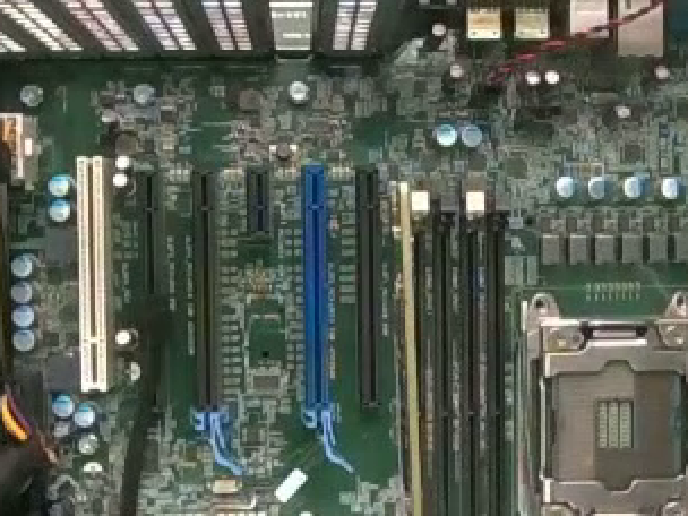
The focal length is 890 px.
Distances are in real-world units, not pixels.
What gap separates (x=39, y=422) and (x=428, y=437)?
146 millimetres

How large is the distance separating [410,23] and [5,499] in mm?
218

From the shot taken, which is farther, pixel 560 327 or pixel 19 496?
pixel 560 327

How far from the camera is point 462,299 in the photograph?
13.54 inches

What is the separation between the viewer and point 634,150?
0.35 metres

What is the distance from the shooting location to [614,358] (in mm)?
343

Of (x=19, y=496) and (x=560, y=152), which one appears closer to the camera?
(x=19, y=496)

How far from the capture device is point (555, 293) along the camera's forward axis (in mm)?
347

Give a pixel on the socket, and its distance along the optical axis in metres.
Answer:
[612, 424], 0.346 metres

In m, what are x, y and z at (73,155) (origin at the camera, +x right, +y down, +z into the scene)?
(-0.102, -0.039, 0.340)

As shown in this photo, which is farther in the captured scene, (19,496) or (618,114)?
(618,114)

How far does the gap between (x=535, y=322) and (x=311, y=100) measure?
12.2 cm

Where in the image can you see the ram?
(410,381)

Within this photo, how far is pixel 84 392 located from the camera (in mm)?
338

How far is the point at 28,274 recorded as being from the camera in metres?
0.33

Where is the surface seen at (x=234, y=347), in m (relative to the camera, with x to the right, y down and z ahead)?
(-0.042, 0.034, 0.343)

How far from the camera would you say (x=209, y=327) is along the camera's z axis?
33.4cm

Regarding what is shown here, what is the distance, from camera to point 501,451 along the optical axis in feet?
1.13

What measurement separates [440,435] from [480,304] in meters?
0.05
